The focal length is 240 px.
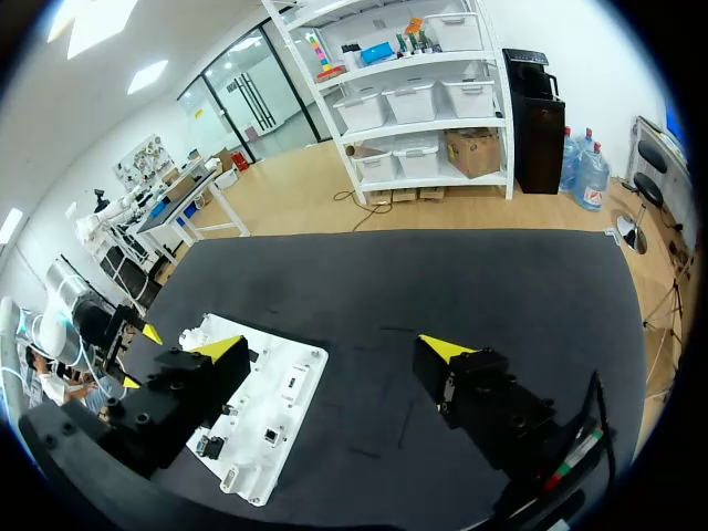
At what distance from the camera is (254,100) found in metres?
2.663

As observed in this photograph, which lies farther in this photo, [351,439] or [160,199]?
[160,199]

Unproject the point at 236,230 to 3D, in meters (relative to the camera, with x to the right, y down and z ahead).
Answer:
(-1.044, -0.284, 2.148)

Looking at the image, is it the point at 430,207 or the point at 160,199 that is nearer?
the point at 430,207

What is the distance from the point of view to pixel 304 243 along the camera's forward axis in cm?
46.9

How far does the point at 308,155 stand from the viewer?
2885 millimetres

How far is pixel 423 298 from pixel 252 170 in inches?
147.27

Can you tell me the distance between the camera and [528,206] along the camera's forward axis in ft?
3.587

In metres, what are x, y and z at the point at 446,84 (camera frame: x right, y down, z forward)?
(0.544, -0.909, 0.873)

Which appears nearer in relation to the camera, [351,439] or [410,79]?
[351,439]

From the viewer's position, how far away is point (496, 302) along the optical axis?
0.794 feet

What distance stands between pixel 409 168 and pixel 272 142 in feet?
8.659

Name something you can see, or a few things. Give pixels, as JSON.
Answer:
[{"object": "board", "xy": [277, 377]}]

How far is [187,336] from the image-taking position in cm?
34.1

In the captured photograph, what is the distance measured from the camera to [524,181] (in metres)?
1.148

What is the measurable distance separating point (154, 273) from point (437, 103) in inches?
137.89

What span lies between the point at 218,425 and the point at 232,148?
13.400 feet

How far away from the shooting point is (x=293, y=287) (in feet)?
1.302
